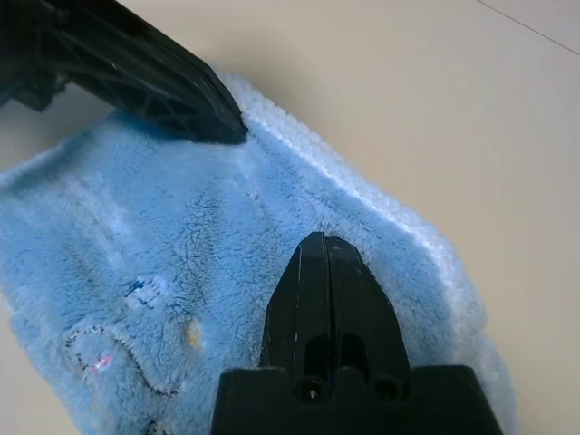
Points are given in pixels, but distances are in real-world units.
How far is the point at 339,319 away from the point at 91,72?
125mm

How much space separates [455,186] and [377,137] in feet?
0.152

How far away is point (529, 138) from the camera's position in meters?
0.202

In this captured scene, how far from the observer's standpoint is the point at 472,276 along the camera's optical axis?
14.9cm

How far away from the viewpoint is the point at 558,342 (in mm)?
138

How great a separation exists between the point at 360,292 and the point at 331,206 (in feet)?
0.171

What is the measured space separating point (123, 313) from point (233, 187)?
60mm

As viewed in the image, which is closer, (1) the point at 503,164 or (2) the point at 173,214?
(2) the point at 173,214

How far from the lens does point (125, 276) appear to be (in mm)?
122

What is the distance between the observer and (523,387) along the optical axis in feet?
0.419

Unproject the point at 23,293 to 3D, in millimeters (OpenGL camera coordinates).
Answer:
(-88, -26, -118)

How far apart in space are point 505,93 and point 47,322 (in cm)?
26.6

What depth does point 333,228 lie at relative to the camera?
0.135m

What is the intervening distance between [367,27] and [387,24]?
0.059 ft

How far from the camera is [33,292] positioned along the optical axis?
4.62 inches

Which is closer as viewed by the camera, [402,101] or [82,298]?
[82,298]

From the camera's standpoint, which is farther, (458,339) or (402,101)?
(402,101)

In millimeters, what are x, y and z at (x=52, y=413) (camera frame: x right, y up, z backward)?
(-73, -61, -110)

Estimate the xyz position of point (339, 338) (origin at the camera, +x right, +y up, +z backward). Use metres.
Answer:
(0.012, -0.027, -0.079)

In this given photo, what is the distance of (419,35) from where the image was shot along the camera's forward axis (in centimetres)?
25.0

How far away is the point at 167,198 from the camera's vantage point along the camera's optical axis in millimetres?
138
